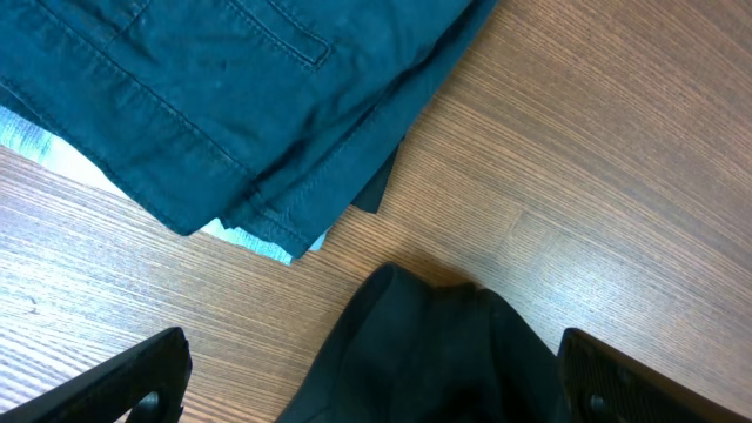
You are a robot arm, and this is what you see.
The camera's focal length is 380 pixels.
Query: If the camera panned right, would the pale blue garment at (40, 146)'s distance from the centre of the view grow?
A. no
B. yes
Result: B
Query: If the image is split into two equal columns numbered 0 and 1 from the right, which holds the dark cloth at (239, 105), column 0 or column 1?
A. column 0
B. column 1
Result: B
